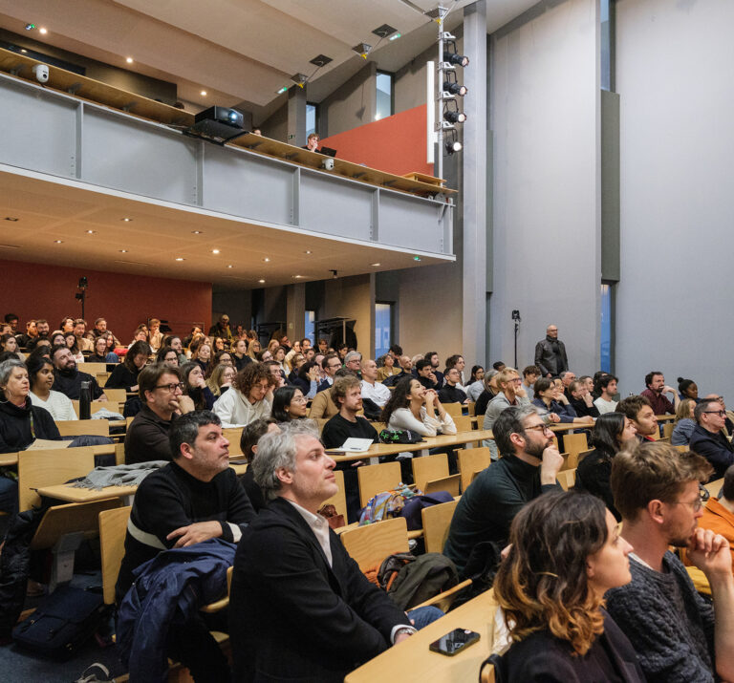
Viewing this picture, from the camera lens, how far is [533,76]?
11406 millimetres

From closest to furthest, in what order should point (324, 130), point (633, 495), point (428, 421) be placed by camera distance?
point (633, 495) < point (428, 421) < point (324, 130)

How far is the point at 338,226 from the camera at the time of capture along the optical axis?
9.11 m

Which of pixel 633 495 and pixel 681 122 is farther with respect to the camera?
pixel 681 122

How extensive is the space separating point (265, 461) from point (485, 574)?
1029mm

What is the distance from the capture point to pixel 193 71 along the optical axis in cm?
1198

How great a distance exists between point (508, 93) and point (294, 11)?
4.55 meters

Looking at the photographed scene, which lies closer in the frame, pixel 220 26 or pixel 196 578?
pixel 196 578

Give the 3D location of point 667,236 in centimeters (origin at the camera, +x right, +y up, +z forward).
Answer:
(517, 181, 1021)

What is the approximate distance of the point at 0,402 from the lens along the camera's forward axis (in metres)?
3.89

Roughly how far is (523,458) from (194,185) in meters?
6.10

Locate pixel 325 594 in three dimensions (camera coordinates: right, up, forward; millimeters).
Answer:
(-117, -713, 1672)

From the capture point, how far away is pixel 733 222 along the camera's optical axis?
9367mm

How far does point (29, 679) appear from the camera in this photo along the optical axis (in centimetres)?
245

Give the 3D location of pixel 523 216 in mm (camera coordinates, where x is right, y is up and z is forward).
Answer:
(3034, 2431, 11531)

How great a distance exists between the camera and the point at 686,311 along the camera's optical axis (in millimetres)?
9914

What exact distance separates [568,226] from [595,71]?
2.69m

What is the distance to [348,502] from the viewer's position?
12.4 ft

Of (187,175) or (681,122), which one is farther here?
(681,122)

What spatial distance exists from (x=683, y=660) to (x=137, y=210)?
24.0 ft

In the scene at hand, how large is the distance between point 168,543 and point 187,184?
6.00 meters

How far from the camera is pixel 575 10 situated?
10.6 meters

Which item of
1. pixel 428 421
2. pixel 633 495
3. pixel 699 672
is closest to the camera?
pixel 699 672
